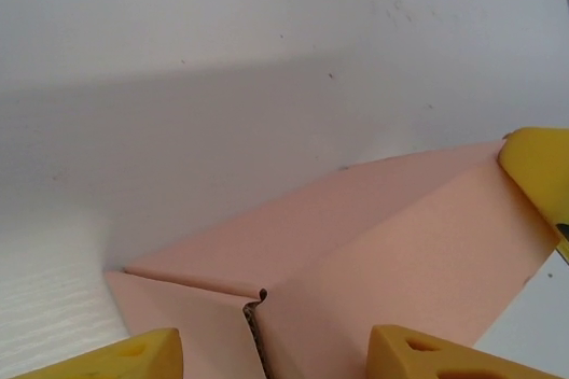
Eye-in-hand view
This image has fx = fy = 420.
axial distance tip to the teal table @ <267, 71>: teal table not found
